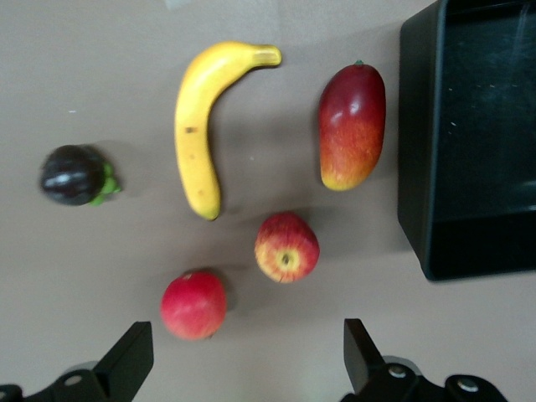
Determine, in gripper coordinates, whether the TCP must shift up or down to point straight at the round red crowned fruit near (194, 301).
down
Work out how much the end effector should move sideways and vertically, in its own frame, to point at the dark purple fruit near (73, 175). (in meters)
left by 0.183 meters, up by 0.077 meters
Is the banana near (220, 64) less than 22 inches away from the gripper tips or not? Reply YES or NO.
YES
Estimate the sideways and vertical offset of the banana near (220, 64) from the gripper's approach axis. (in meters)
left by 0.034 meters, up by 0.175 meters
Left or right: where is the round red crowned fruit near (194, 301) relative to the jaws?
left
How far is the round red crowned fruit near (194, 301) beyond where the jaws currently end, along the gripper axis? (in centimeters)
19.9 centimeters
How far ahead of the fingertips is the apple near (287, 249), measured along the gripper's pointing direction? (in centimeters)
16.7 centimeters
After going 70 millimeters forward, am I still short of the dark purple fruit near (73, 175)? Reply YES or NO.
YES
